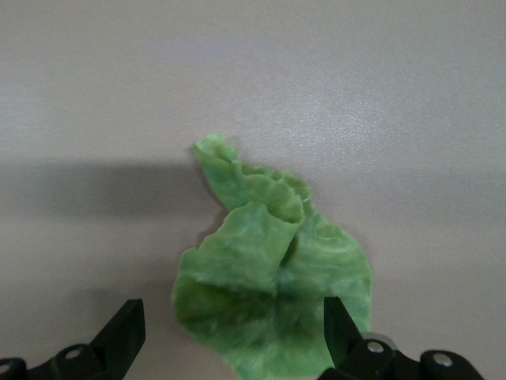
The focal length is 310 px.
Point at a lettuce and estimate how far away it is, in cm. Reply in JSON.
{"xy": [273, 289], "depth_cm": 15.3}
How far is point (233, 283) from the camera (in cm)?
15.0
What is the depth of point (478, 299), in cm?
17.8
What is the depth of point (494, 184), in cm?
16.9
